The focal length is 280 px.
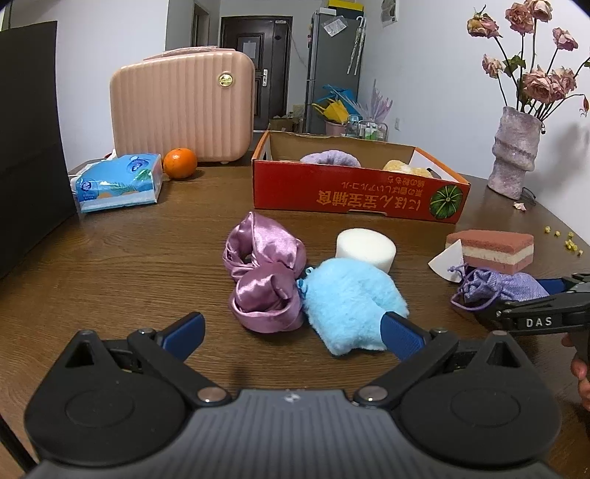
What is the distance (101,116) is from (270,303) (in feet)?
10.419

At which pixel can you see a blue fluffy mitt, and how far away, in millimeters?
(350, 300), 192 millimeters

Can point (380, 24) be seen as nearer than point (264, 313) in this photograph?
No

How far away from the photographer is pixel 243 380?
0.170 metres

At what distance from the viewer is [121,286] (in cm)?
23.2

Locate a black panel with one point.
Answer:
[26,147]

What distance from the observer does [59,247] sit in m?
0.272

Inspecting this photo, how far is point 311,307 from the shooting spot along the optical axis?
199 mm

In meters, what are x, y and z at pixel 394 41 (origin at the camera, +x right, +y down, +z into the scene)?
(0.783, -1.594, 1.597)

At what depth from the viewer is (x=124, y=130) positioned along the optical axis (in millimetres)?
454

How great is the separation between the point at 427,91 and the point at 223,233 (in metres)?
1.585

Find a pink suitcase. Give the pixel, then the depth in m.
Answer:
[184, 111], 0.454 m

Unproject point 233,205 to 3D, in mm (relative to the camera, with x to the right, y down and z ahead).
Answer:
(-85, -58, 384)

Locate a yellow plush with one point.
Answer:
(406, 170)

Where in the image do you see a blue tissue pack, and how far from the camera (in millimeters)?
[118,182], 337 millimeters

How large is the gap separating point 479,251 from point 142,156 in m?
0.493

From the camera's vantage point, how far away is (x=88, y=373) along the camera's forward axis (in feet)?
0.180

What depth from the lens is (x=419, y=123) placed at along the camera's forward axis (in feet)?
4.726

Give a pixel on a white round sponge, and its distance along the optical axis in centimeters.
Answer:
(365,249), 25.4 centimeters

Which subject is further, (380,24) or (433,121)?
(380,24)

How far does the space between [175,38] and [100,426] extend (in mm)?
3212

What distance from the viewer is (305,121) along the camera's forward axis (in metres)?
2.995

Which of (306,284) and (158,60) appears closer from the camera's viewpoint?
(306,284)
